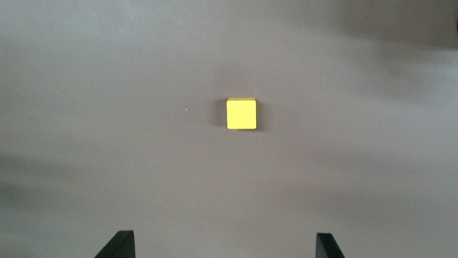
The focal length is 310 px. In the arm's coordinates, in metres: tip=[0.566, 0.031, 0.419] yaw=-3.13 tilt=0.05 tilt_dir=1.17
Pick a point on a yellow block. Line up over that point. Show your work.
Yellow block: pixel (242, 109)
Spot straight below the gripper: (244, 127)
Gap right in the picture ≈ -0.004 m
Gap up in the picture ≈ 0.031 m
Picture right, in the arm's axes = (cos(yaw), sin(yaw)) = (cos(-3.13), sin(-3.13)) = (-1.000, -0.012)
Picture up, in the arm's axes = (-sin(yaw), cos(yaw)) = (0.012, -1.000)
Move = gap right × picture right + gap up × picture up = -0.004 × (-1.000, -0.012) + 0.031 × (0.012, -1.000) = (0.004, -0.031) m
New position = tip + move = (0.566, 0.031) + (0.004, -0.031) = (0.570, 0.000) m
Length of the move = √(0.004² + (-0.031)²) = 0.031 m
Lined up already (within 0.02 m)? 0.031 ≥ 0.02, so no
